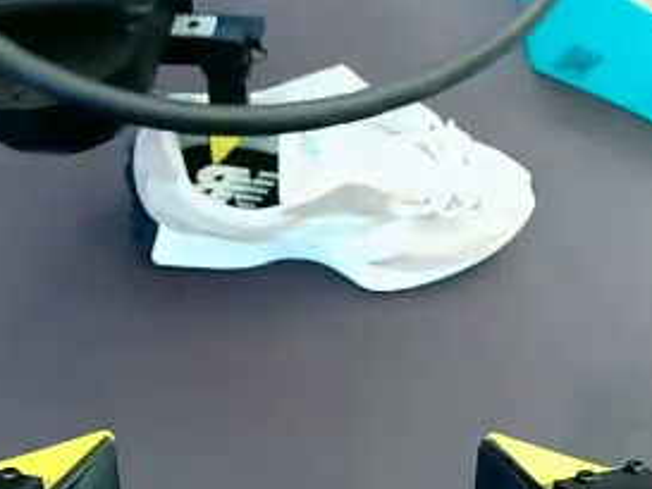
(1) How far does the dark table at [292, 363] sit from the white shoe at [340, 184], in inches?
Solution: Looks like 5.1 in.
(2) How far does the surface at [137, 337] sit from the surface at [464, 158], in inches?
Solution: Looks like 10.0 in.
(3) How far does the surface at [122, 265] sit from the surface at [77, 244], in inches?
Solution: Looks like 1.5 in.
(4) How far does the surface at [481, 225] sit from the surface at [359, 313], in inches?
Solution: Looks like 4.2 in.
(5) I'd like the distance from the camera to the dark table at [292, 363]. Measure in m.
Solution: I'd say 0.336 m.
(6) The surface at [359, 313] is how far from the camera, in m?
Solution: Somewhere near 0.357 m.
